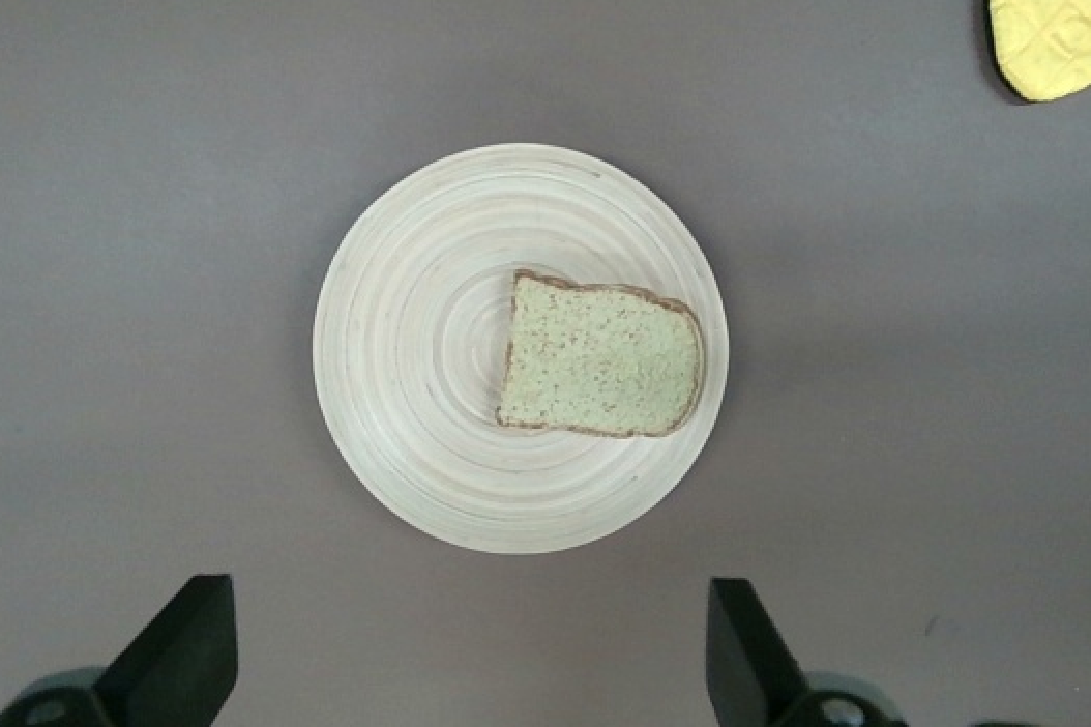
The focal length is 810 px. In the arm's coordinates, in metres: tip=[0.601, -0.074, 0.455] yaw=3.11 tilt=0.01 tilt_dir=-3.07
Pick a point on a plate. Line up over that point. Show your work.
Plate: pixel (415, 355)
Going straight down, the gripper lands at: (503, 352)
Offset right in the picture ≈ -0.067 m
Offset up in the picture ≈ 0.000 m
Picture right, in the arm's axes = (cos(yaw), sin(yaw)) = (cos(3.11), sin(3.11)) = (-1.000, 0.032)
Picture up, in the arm's axes = (-sin(yaw), cos(yaw)) = (-0.032, -1.000)
Move = offset right × picture right + offset up × picture up = -0.067 × (-1.000, 0.032) + 0.000 × (-0.032, -1.000) = (0.067, -0.002) m
New position = tip + move = (0.601, -0.074) + (0.067, -0.002) = (0.668, -0.076) m
Length of the move = √(0.067² + (-0.002)²) = 0.067 m
Already lined up (within 0.02 m)? 0.067 ≥ 0.02, so no
